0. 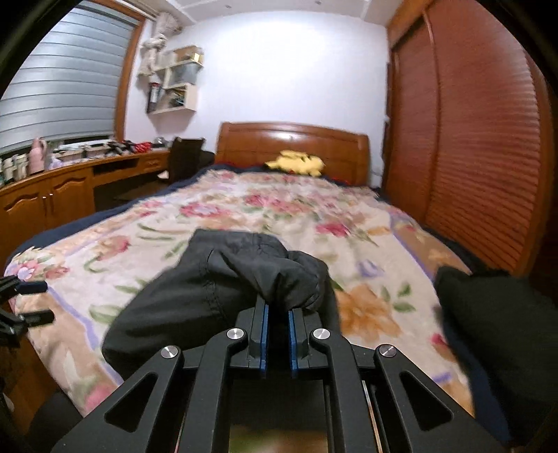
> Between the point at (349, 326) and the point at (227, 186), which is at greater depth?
The point at (227, 186).
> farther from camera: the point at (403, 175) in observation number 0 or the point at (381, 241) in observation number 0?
The point at (403, 175) in observation number 0.
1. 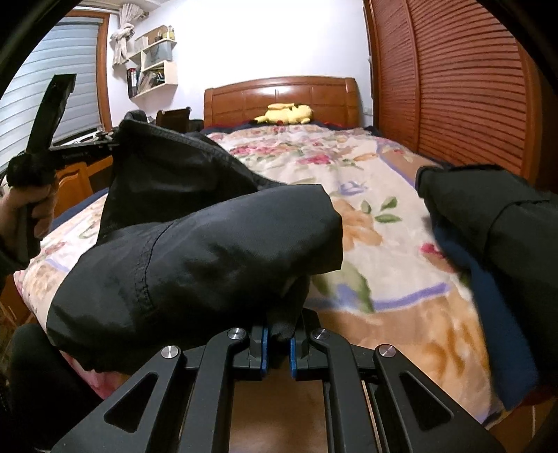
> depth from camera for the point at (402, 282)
0.20 metres.
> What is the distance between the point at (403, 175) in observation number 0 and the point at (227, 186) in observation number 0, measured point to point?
1.13 metres.
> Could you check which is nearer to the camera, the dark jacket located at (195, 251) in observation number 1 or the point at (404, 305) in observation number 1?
The dark jacket located at (195, 251) in observation number 1.
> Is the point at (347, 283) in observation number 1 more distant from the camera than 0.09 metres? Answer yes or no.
Yes.
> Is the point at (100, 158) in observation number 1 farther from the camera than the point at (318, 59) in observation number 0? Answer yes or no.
No.
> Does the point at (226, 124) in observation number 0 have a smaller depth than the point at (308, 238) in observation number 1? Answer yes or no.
No.
